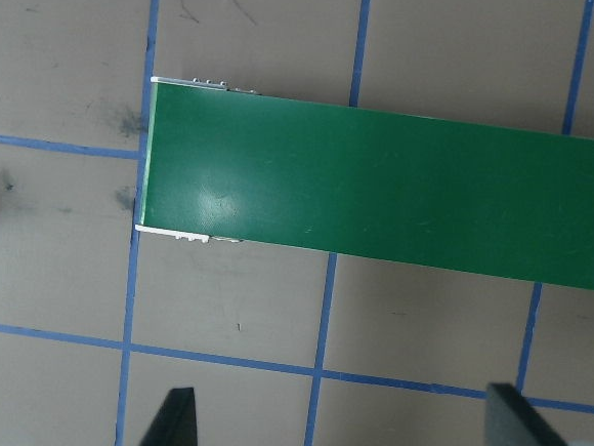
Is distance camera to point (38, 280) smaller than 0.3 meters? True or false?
false
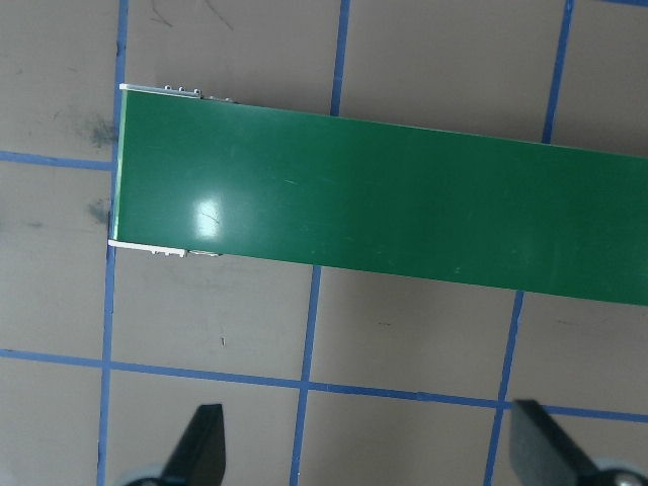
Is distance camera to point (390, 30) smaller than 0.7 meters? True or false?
true
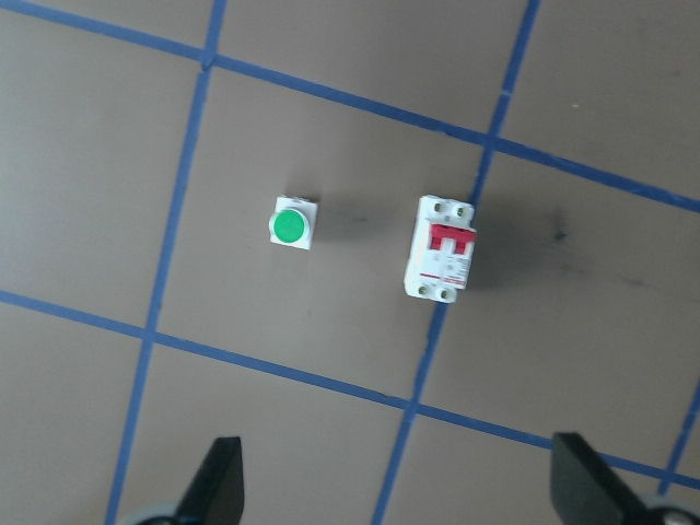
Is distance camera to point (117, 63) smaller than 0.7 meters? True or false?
true
